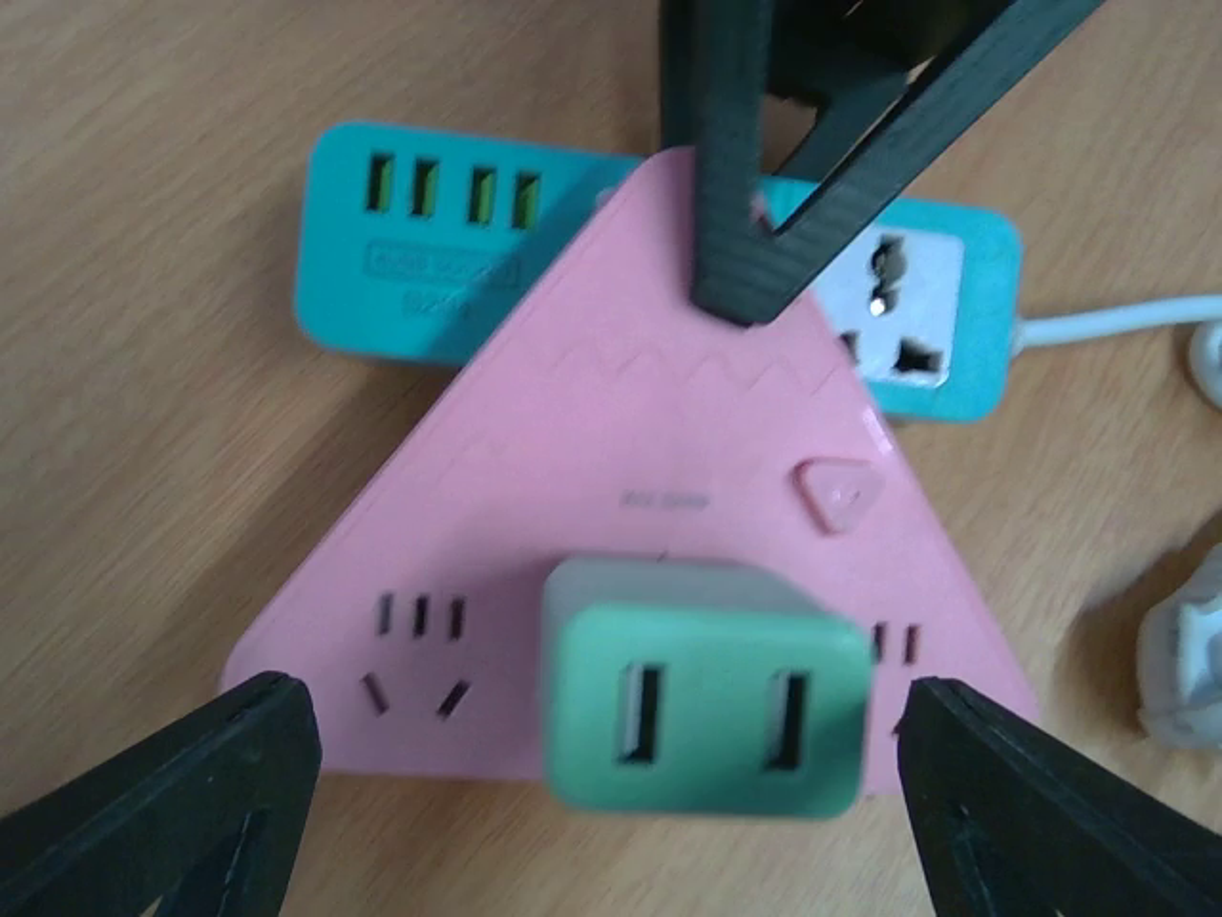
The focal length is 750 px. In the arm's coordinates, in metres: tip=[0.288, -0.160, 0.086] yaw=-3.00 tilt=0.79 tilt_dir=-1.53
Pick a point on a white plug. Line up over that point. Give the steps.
White plug: at (1180, 631)
Where the gripper would land: (609, 717)
Offset right in the image ≈ 0.137 m
Offset up in the image ≈ 0.019 m
Image right, in the arm's axes = (cos(yaw), sin(yaw)) = (cos(-3.00), sin(-3.00)) = (-0.990, -0.141)
Image up, in the arm's axes = (-sin(yaw), cos(yaw)) = (0.141, -0.990)
Move = offset right × image right + offset up × image up = 0.137 × (-0.990, -0.141) + 0.019 × (0.141, -0.990) = (-0.133, -0.038) m
New position = tip + move = (0.288, -0.160) + (-0.133, -0.038) = (0.155, -0.198) m
Distance to move = √((-0.133)² + (-0.038)²) = 0.138 m
Already lined up (within 0.02 m)? 0.138 ≥ 0.02, so no
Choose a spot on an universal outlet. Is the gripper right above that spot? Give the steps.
Universal outlet: at (430, 228)
Where the gripper would land: (609, 717)
Offset right in the image ≈ -0.036 m
Offset up in the image ≈ 0.097 m
Image right, in the arm's axes = (cos(yaw), sin(yaw)) = (cos(-3.00), sin(-3.00)) = (-0.990, -0.141)
Image up, in the arm's axes = (-sin(yaw), cos(yaw)) = (0.141, -0.990)
Move = offset right × image right + offset up × image up = -0.036 × (-0.990, -0.141) + 0.097 × (0.141, -0.990) = (0.049, -0.091) m
New position = tip + move = (0.288, -0.160) + (0.049, -0.091) = (0.337, -0.251) m
Distance to move = √(0.049² + (-0.091)²) = 0.103 m
Lined up (within 0.02 m)? 0.103 ≥ 0.02, so no
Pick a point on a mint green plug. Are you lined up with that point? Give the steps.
Mint green plug: at (707, 692)
Where the gripper would land: (609, 717)
Offset right in the image ≈ 0.011 m
Offset up in the image ≈ 0.002 m
Image right, in the arm's axes = (cos(yaw), sin(yaw)) = (cos(-3.00), sin(-3.00)) = (-0.990, -0.141)
Image up, in the arm's axes = (-sin(yaw), cos(yaw)) = (0.141, -0.990)
Move = offset right × image right + offset up × image up = 0.011 × (-0.990, -0.141) + 0.002 × (0.141, -0.990) = (-0.011, -0.004) m
New position = tip + move = (0.288, -0.160) + (-0.011, -0.004) = (0.277, -0.164) m
Distance to move = √((-0.011)² + (-0.004)²) = 0.012 m
Lined up (within 0.02 m)? 0.012 < 0.02, so yes
